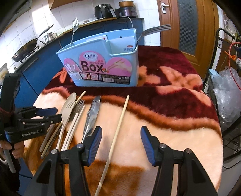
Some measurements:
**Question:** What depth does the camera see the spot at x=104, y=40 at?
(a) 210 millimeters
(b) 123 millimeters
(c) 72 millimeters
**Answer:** b

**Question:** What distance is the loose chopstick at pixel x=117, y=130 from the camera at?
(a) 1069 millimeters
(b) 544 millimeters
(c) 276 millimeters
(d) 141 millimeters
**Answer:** d

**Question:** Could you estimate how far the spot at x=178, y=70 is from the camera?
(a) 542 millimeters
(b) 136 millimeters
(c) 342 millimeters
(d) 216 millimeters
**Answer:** d

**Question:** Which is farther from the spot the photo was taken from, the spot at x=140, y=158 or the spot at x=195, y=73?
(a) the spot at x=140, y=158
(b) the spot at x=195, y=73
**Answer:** b

